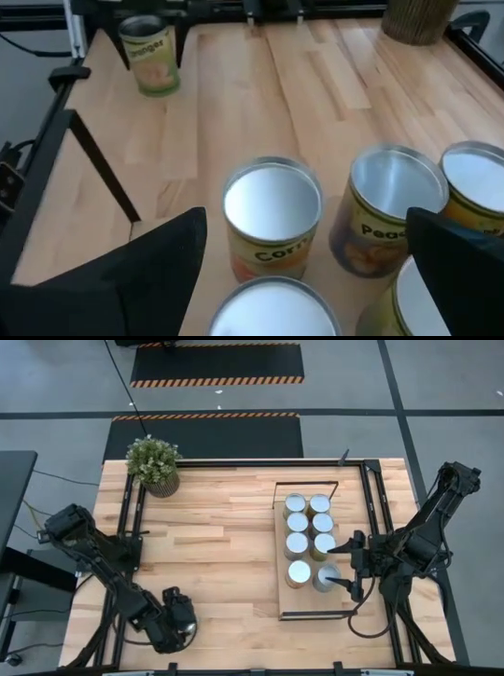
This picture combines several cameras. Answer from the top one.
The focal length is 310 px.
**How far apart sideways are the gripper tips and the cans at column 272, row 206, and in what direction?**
Left 0.7 inches.

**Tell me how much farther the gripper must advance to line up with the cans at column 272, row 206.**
3.4 inches.

